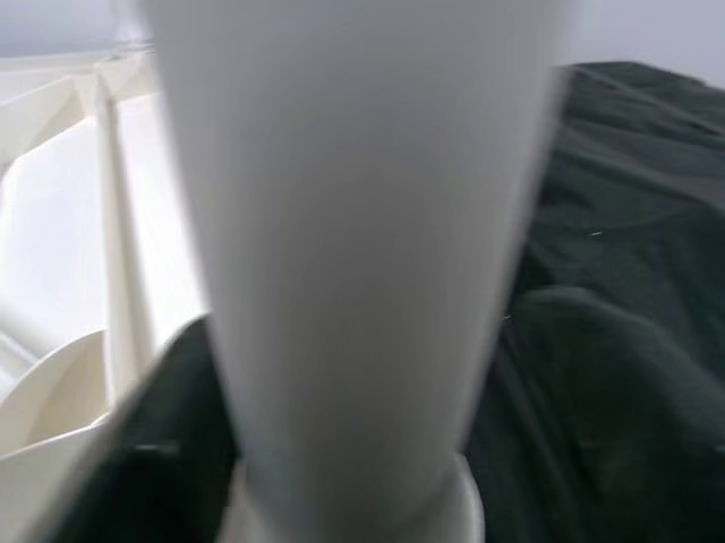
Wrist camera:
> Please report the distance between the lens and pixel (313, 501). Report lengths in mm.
About 65 mm.
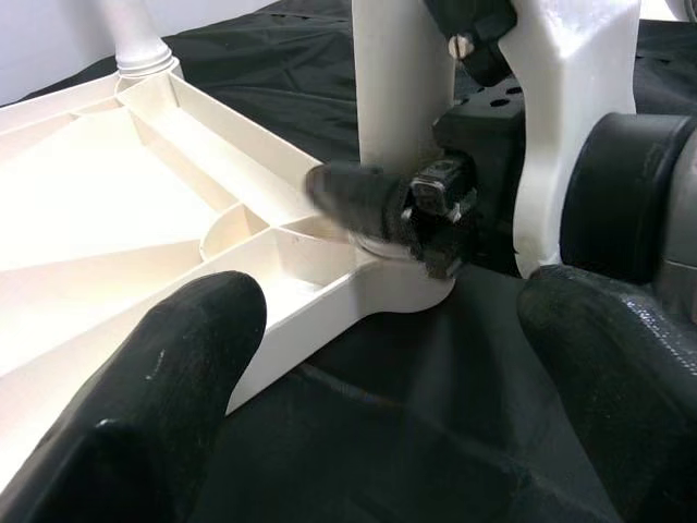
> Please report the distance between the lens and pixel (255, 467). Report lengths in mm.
About 145 mm.
